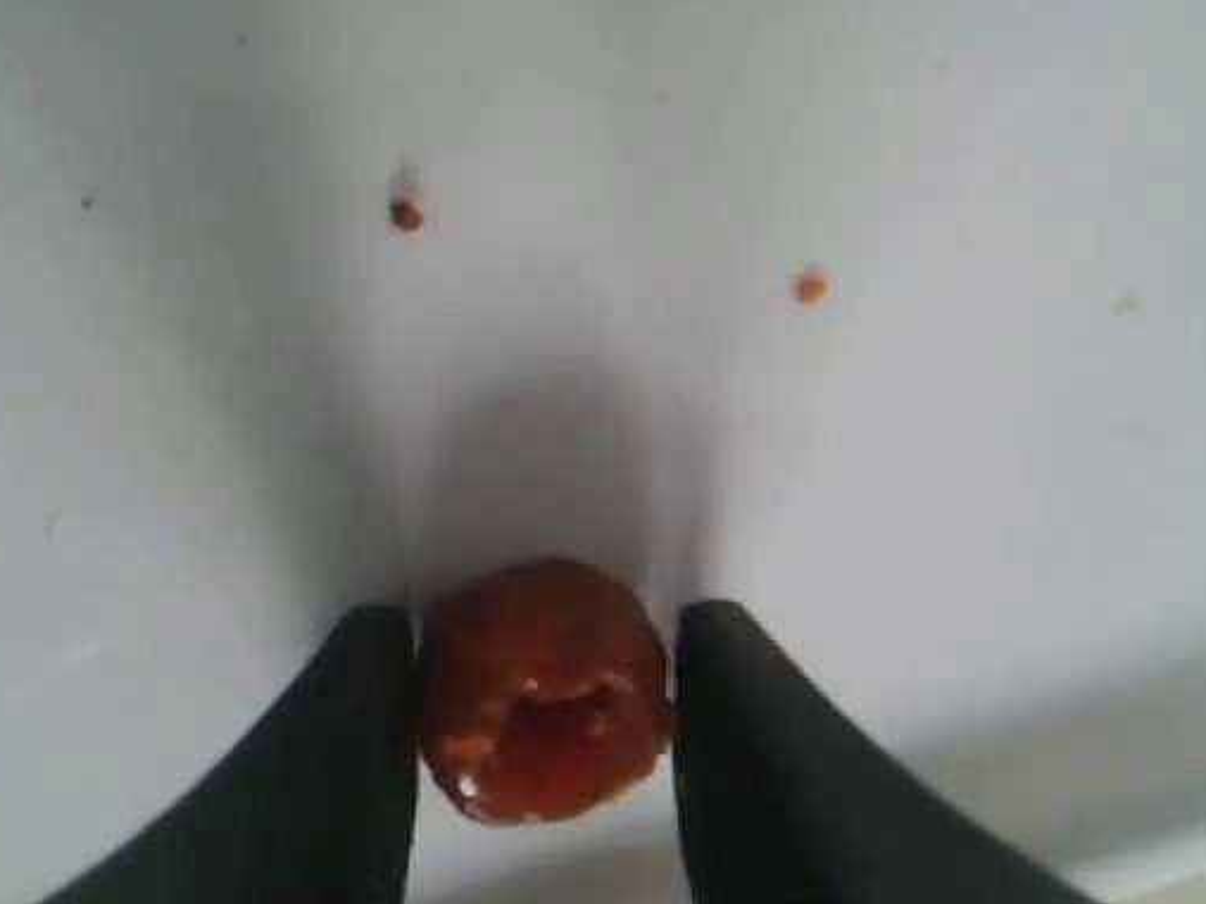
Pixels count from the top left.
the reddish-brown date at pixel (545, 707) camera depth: 107 millimeters
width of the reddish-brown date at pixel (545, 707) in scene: 23 millimeters
